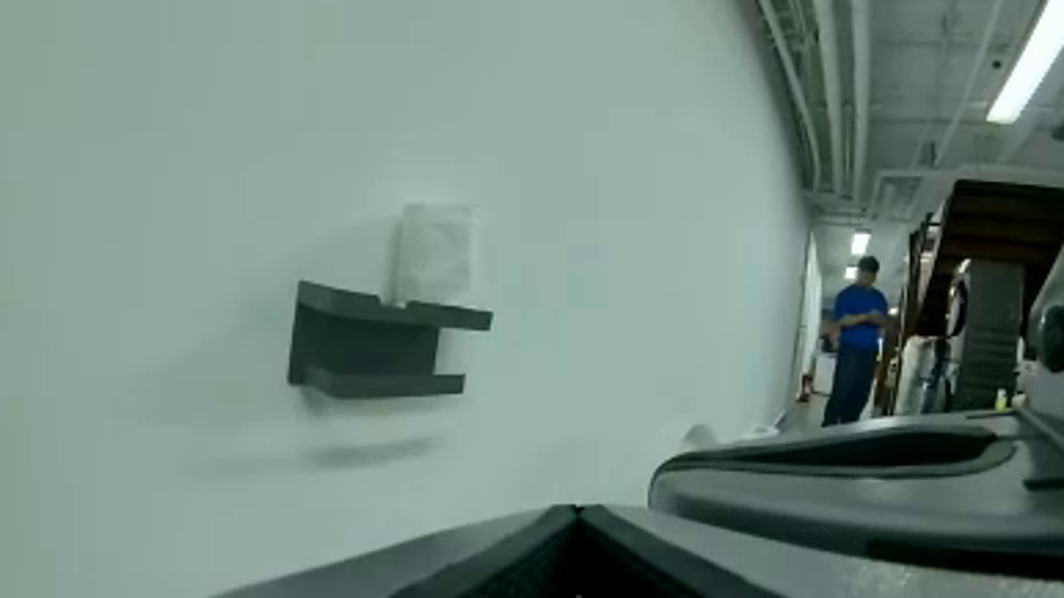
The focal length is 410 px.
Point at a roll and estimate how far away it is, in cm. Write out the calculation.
Location: (431, 257)
Edge pixels: (434, 300), (439, 204)
Apparent size = √((439 − 434)² + (300 − 204)²) = 96 px
Real size ≈ 9.2 cm
Depth = focal length × real size ÷ apparent size = 410 × 9.2 ÷ 96 = 39.3 cm
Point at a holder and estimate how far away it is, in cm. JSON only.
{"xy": [379, 345], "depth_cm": 42.8}
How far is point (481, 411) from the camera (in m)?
0.567
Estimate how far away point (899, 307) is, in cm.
432.0
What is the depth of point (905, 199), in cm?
345.9
